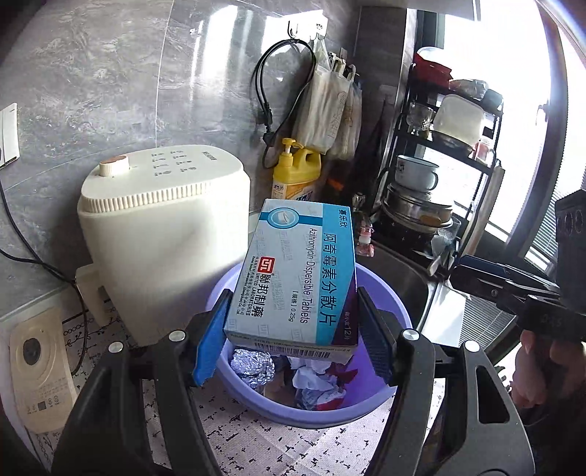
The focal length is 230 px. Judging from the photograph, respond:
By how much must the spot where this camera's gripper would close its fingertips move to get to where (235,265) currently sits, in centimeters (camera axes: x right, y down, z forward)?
(-6.5, 0.1, 12.2)

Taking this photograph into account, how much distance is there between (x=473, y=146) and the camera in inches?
16.44

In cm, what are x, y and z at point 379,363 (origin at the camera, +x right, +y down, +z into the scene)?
(3.4, 5.0, 7.2)

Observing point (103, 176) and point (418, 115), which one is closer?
point (103, 176)

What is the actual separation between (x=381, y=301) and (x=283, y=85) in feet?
1.62

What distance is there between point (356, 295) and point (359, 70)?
0.76m

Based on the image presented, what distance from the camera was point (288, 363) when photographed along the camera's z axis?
0.787 feet

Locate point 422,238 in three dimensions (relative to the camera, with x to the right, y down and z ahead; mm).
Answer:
(378, 10, 578)

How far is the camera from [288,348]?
0.10m

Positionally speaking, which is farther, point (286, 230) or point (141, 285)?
point (141, 285)

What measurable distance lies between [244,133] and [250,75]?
0.13m

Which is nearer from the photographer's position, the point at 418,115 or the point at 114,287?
the point at 114,287

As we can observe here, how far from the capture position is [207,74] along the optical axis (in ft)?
1.04

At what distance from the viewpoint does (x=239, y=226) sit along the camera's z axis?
0.24 m

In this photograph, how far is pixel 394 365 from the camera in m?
0.06

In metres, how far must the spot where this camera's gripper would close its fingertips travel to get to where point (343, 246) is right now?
0.04

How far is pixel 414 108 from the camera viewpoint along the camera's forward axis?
0.50m

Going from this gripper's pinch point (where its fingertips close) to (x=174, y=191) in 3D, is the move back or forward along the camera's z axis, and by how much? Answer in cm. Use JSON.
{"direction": "forward", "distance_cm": 3.5}

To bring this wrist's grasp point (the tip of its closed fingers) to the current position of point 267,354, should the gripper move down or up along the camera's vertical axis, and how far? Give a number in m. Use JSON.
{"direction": "down", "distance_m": 0.095}

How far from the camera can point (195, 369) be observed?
62 millimetres

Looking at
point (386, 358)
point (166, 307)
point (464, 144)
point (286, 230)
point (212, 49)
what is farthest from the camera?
point (464, 144)

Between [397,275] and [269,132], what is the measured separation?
0.49 meters

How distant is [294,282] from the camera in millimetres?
113

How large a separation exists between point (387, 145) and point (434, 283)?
431 millimetres

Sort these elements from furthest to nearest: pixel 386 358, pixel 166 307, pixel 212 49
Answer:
pixel 212 49, pixel 166 307, pixel 386 358

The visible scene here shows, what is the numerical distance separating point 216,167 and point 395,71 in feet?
2.13

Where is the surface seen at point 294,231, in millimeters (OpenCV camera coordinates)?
(1, -2, 138)
